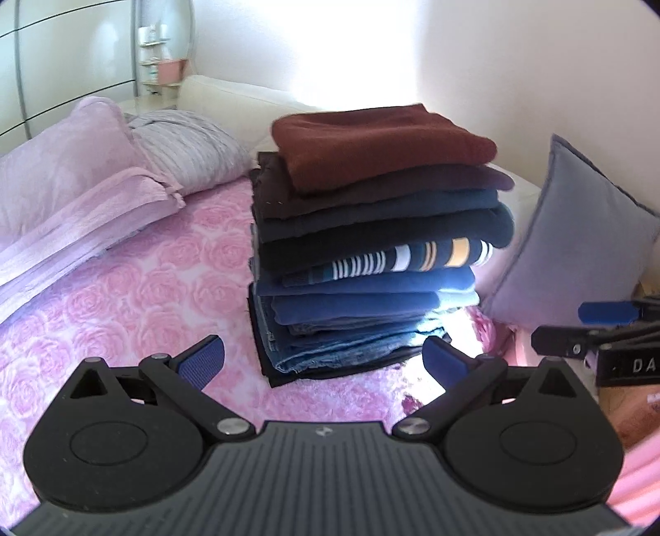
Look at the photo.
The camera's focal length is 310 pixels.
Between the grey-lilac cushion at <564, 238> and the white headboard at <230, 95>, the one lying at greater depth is the white headboard.
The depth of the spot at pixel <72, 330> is 50.8 cm.
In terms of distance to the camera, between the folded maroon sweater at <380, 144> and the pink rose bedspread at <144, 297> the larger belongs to the pink rose bedspread.
